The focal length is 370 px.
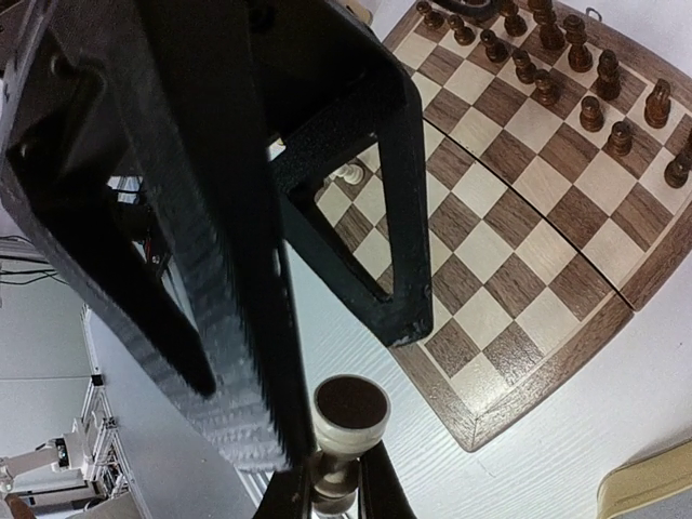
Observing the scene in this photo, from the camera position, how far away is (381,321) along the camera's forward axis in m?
0.105

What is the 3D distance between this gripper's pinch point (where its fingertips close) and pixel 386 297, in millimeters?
46

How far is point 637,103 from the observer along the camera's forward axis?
16.6 cm

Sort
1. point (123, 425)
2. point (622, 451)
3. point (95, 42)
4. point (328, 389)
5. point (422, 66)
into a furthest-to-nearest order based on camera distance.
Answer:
1. point (123, 425)
2. point (422, 66)
3. point (622, 451)
4. point (328, 389)
5. point (95, 42)

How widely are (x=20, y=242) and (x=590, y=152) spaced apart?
0.907 m

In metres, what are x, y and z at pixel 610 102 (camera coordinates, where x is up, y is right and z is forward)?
(0.100, 0.173, 0.177)

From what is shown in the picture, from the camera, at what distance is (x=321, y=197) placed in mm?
322

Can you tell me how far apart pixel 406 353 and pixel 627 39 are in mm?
277

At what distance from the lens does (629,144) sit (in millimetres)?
165

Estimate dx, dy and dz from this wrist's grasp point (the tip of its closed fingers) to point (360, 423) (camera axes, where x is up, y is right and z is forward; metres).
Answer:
(0.020, 0.005, -0.024)

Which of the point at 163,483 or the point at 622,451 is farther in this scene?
the point at 163,483

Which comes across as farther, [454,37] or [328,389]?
[454,37]

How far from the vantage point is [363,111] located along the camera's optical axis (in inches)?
3.95

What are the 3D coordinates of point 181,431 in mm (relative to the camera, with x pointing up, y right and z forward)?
(-256, -233, 478)

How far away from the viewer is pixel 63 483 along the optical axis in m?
2.102

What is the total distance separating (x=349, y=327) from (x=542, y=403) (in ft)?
0.564

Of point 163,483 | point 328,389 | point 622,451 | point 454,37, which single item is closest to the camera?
point 328,389

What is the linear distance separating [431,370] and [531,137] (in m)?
0.171

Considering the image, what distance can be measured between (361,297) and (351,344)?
0.221 m

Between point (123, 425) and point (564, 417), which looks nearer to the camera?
point (564, 417)

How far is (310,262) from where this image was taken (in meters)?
0.115

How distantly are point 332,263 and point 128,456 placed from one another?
2.672 feet

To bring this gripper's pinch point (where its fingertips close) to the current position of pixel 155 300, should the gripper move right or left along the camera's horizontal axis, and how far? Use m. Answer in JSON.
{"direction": "left", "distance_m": 0.030}

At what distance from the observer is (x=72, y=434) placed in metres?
0.793

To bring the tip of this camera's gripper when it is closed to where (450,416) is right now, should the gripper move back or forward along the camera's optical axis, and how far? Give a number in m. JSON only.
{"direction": "forward", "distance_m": 0.139}

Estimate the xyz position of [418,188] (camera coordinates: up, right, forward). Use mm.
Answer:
(19, 21, 96)

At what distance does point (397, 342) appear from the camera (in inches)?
4.09
